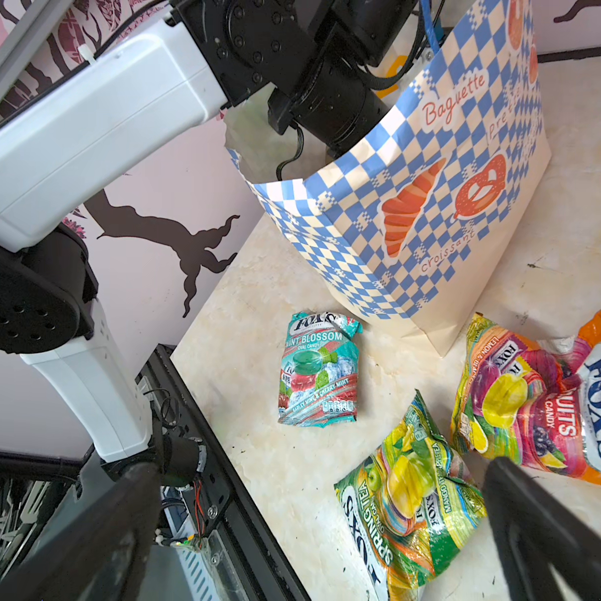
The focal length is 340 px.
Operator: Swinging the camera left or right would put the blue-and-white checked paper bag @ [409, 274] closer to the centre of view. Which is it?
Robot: right
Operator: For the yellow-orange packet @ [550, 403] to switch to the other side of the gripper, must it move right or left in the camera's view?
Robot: left
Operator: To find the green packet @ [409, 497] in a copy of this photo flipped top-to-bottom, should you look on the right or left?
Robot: right
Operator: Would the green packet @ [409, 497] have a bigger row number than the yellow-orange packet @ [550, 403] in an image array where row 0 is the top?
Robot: yes
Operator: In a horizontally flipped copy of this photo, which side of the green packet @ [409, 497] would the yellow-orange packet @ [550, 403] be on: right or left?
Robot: left
